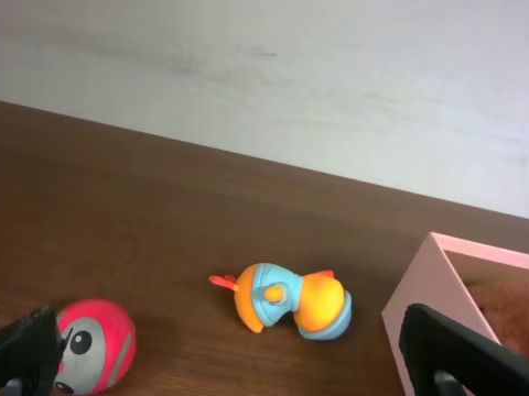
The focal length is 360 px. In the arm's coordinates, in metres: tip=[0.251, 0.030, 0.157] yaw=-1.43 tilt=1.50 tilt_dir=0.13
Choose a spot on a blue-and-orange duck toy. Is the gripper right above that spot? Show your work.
Blue-and-orange duck toy: at (283, 299)
Going straight down, the gripper lands: below the image
Gap right in the image ≈ 0.065 m
Gap up in the image ≈ 0.139 m
Image right, in the arm's axes = (cos(yaw), sin(yaw)) = (cos(-1.43), sin(-1.43)) = (0.140, -0.990)
Image up, in the arm's axes = (-sin(yaw), cos(yaw)) = (0.990, 0.140)
Move = gap right × image right + gap up × image up = 0.065 × (0.140, -0.990) + 0.139 × (0.990, 0.140) = (0.147, -0.045) m
Goal = tip + move = (0.251, 0.030) + (0.147, -0.045) = (0.398, -0.015) m
Distance to move = √(0.147² + (-0.045)²) = 0.154 m
Lined up (within 0.02 m)? 0.154 ≥ 0.02, so no
